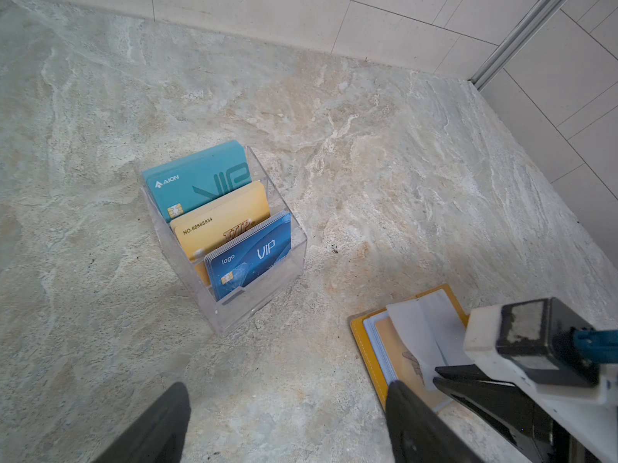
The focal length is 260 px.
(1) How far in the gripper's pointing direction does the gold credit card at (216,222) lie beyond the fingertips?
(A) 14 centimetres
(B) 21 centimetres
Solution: (A) 14 centimetres
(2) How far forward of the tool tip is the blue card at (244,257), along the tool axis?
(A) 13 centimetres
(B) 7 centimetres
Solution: (A) 13 centimetres
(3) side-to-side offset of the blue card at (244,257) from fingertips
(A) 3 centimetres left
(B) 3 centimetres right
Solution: (A) 3 centimetres left
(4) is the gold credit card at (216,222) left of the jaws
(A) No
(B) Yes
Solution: (B) Yes
